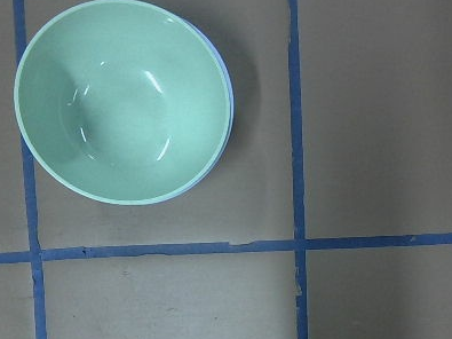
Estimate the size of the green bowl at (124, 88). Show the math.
True size ~ 16.0 cm
Opposite edges: (24, 52), (222, 151)
Apparent size = sqrt((222 - 24)**2 + (151 - 52)**2) = 221 px
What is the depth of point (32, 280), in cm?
49.0
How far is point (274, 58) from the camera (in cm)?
47.3
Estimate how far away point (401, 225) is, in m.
0.482
